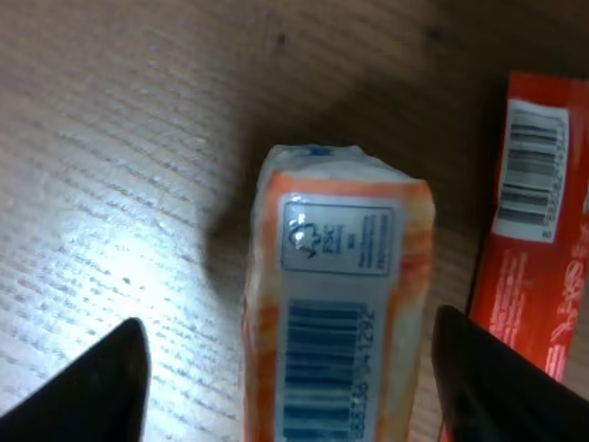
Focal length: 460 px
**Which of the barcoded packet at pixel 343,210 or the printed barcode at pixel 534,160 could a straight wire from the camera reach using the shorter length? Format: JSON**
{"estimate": "the barcoded packet"}

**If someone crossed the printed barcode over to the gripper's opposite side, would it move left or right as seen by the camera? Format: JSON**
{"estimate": "left"}

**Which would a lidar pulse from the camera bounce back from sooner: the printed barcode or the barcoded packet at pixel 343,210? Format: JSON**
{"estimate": "the barcoded packet"}

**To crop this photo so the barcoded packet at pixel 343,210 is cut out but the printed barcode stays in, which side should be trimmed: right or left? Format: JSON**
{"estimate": "left"}

